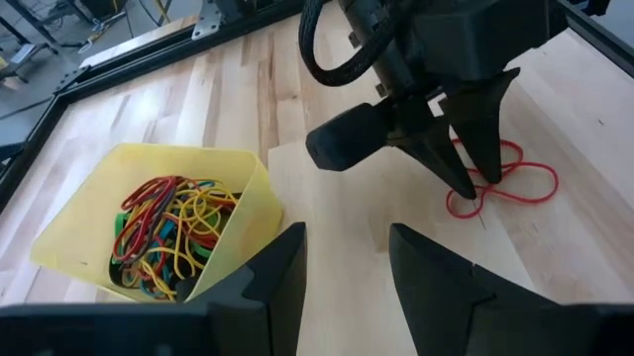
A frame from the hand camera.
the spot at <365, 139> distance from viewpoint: 18.6cm
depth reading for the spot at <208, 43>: 51.8cm
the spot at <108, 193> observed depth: 31.1cm
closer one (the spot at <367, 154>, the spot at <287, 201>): the spot at <367, 154>
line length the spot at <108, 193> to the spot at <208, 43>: 31.5cm
